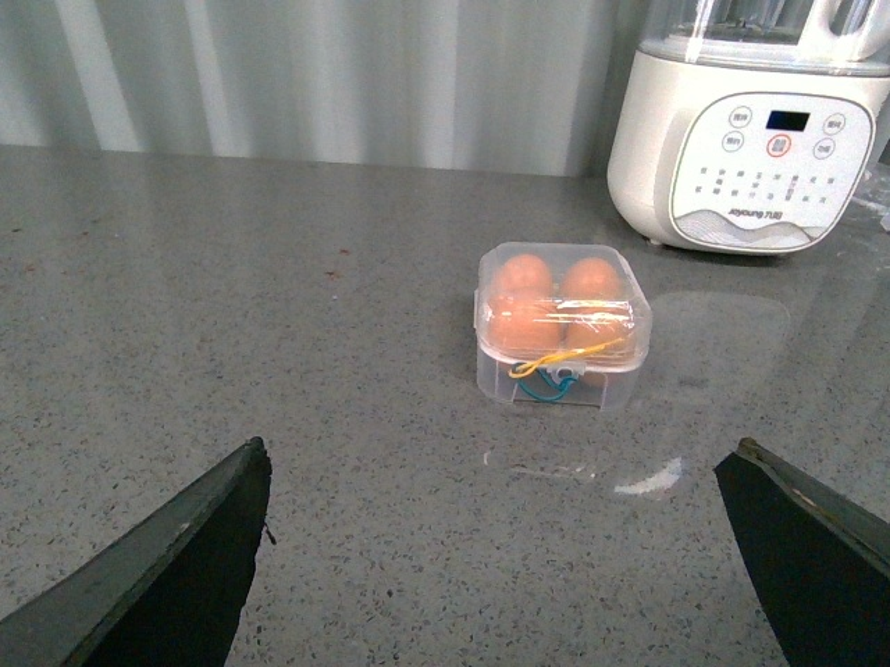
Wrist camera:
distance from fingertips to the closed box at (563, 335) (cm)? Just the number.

21.6

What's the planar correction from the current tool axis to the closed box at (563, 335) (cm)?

right: 5.8, down: 8.2

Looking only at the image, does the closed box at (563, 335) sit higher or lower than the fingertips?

higher

